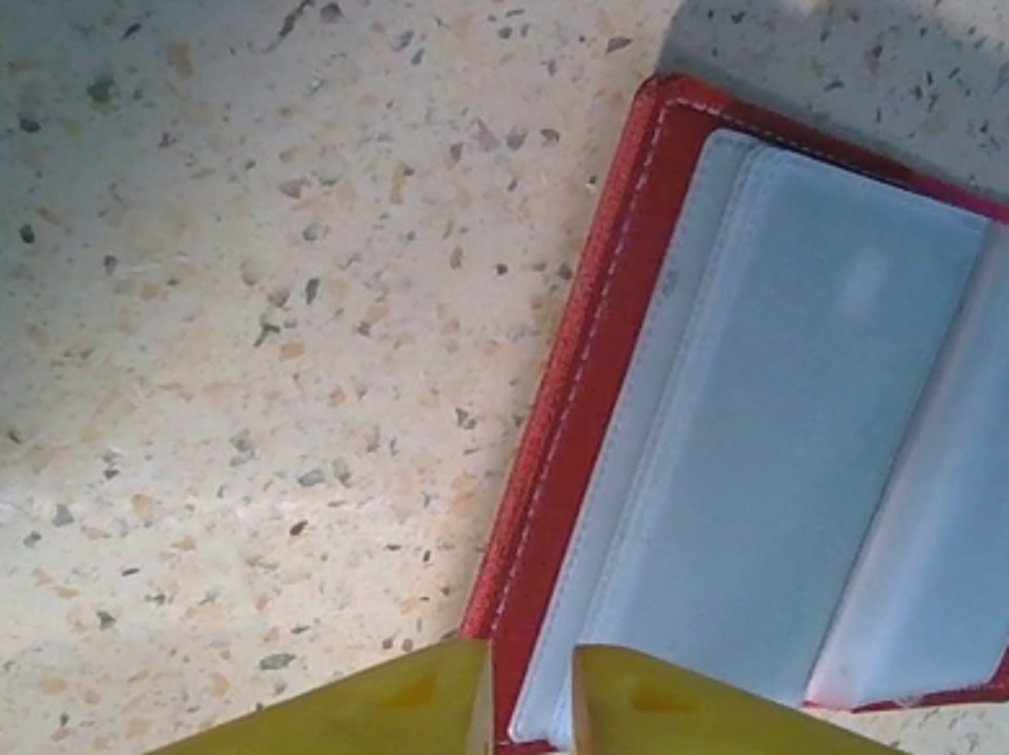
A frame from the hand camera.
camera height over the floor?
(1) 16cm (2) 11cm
2

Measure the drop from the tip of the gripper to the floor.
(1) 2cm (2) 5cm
2

